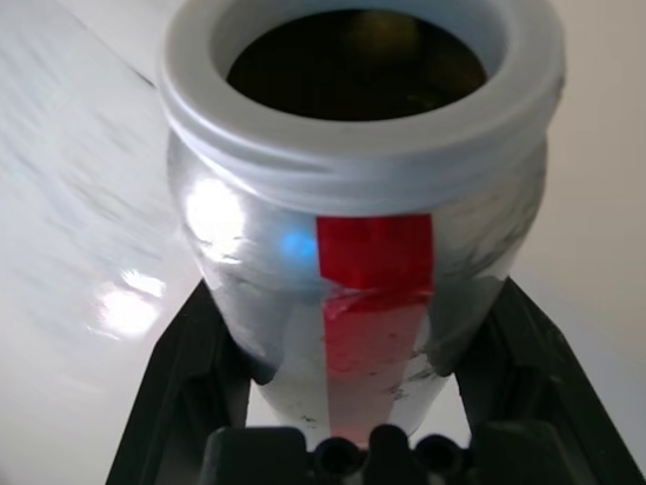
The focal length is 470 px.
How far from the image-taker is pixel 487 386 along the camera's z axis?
0.087 metres

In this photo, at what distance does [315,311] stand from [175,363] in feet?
0.107

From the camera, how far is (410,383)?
84mm

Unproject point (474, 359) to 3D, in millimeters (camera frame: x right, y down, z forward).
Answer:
(30, 23, 93)

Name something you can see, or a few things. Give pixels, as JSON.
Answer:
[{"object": "bottle", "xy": [366, 193]}]

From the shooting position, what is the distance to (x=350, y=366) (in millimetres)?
74

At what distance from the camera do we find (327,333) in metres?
0.067

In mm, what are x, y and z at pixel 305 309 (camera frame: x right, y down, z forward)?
(-2, 9, 64)

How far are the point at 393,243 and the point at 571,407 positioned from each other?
4.2 centimetres

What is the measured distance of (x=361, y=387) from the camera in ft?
0.266

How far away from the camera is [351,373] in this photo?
7.6cm

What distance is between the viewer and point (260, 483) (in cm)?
5.9

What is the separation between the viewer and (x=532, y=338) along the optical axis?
84 millimetres
